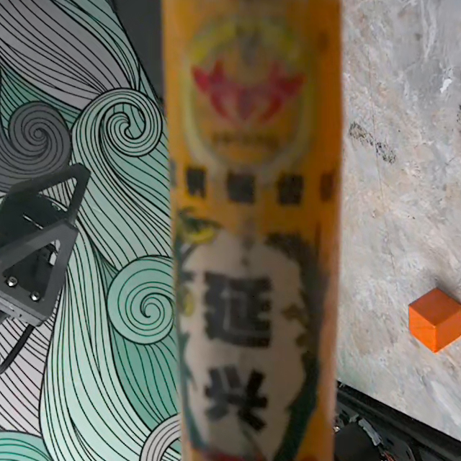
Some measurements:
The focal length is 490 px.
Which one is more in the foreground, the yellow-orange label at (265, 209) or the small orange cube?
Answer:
yellow-orange label
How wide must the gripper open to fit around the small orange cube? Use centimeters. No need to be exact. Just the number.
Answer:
4
